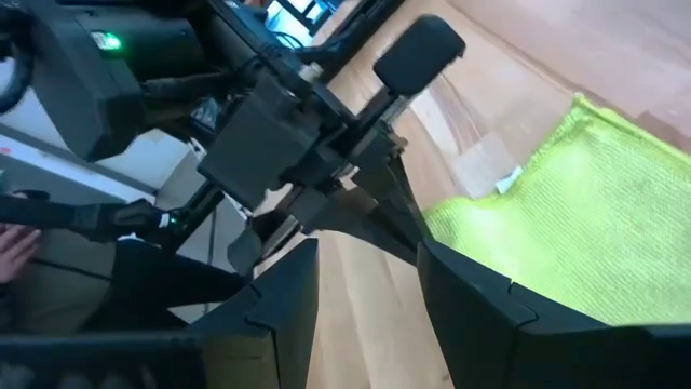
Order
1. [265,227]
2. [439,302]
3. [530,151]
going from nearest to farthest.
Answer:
[439,302]
[265,227]
[530,151]

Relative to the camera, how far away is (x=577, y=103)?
23.7cm

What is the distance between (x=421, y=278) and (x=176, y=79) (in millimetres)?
153

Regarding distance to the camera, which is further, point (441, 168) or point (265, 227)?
point (441, 168)

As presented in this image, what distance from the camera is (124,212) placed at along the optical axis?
0.647m

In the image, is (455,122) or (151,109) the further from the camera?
(455,122)

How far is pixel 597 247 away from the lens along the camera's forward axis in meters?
0.192

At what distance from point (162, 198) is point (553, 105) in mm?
4181

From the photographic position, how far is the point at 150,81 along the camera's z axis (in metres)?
0.165

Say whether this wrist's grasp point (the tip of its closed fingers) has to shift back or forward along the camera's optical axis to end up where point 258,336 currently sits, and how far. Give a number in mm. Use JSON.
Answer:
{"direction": "back", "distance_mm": 59}

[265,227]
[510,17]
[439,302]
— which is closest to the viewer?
[439,302]

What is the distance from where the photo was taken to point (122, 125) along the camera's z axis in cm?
15.9

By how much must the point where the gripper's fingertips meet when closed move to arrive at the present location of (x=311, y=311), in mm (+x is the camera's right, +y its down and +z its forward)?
(-19, 11, -21)

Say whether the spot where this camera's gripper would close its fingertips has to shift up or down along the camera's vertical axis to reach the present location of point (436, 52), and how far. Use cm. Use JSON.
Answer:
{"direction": "up", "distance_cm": 8.5}

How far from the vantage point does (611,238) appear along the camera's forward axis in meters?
0.190

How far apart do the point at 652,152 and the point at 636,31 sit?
9.3 centimetres

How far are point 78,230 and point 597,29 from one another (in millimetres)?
775

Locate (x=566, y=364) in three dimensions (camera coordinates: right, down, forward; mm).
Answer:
(31, 24, 49)

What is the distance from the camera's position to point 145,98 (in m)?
0.162

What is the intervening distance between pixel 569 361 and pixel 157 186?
4.382 meters

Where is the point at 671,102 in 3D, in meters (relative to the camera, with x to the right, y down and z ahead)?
(0.186, -0.052, 0.197)

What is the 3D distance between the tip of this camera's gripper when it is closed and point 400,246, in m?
0.099

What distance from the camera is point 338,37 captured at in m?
0.510

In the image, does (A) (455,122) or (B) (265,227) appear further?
(A) (455,122)

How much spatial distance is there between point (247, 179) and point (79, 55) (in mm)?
85

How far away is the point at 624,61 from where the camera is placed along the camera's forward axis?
0.226 metres

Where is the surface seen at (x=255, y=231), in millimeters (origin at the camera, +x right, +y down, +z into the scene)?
(-53, 23, 214)
